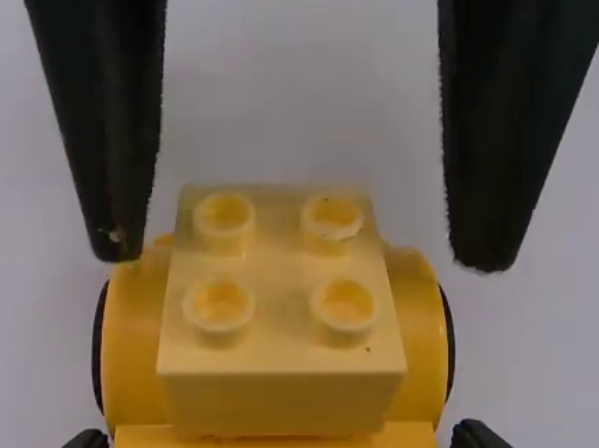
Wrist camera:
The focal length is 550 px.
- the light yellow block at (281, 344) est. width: 0.033 m
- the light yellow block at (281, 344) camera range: 0.076 m
